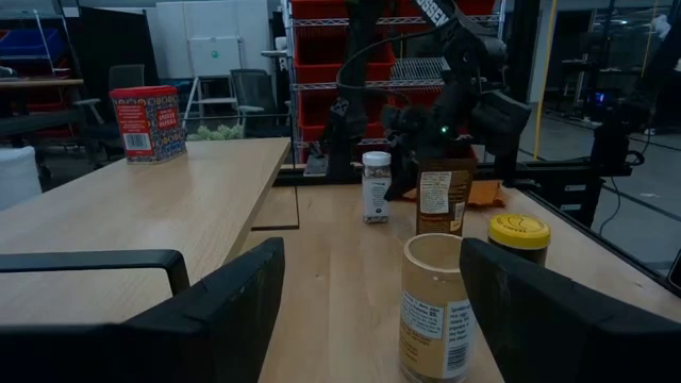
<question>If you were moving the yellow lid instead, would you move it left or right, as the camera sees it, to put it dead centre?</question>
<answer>left</answer>
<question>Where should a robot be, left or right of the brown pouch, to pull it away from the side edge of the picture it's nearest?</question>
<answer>left</answer>
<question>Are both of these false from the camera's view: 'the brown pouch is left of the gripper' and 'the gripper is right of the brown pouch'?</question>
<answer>yes</answer>
